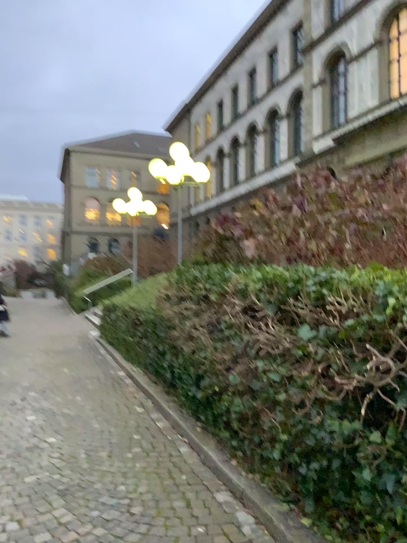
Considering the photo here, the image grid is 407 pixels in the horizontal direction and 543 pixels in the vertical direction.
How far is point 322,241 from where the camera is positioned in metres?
3.93

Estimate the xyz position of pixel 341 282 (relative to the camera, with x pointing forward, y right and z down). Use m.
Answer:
(2.56, 0.79, 0.09)

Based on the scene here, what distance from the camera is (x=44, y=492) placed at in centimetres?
310

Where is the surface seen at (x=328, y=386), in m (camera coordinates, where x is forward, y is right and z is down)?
(2.51, 0.70, 0.67)

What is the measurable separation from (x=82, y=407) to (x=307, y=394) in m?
3.06

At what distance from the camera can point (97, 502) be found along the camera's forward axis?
291cm

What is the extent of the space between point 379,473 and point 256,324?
4.49 ft

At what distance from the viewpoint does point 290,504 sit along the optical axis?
267 centimetres

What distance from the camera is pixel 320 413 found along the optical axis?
2428 millimetres

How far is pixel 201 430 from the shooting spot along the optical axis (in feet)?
13.3

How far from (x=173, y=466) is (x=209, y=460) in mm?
293

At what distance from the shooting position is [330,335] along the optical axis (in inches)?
97.9

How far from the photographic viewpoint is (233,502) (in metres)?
2.81

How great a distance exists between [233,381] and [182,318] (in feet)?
5.28

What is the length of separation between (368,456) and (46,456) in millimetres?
2730

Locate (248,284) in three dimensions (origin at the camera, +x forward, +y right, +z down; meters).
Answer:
(3.49, 0.35, 0.15)

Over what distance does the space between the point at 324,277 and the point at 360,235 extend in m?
1.11

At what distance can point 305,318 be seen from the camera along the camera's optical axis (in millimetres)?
2711
